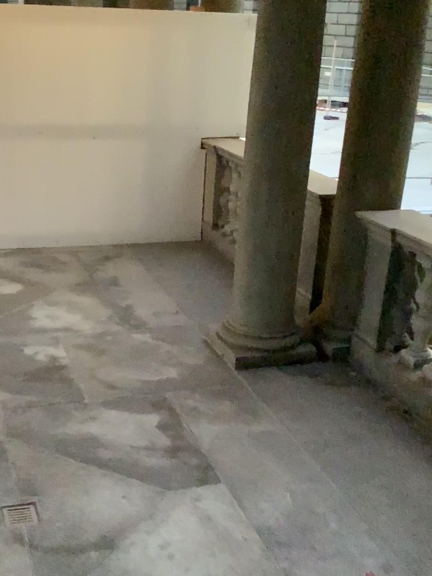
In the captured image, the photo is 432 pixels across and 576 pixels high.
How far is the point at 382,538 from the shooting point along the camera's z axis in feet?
11.3

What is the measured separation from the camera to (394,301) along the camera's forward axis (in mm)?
4912

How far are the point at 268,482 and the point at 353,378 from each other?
1.37m

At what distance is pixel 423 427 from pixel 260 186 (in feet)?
5.50

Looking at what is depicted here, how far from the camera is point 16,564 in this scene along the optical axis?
3.09m

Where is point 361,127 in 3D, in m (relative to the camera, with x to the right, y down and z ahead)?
(0.91, -1.01, 5.05)

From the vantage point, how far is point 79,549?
322 centimetres

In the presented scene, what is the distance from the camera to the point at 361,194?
5068 mm

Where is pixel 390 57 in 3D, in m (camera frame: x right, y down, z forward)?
(1.04, -1.38, 4.83)

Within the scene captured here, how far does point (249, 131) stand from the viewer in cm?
472

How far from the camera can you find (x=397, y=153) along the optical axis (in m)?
4.96

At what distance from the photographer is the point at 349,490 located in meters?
3.78

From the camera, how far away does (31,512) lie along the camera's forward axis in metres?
3.43

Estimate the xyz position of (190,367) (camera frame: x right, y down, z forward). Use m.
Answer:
(-0.16, 0.50, 4.93)
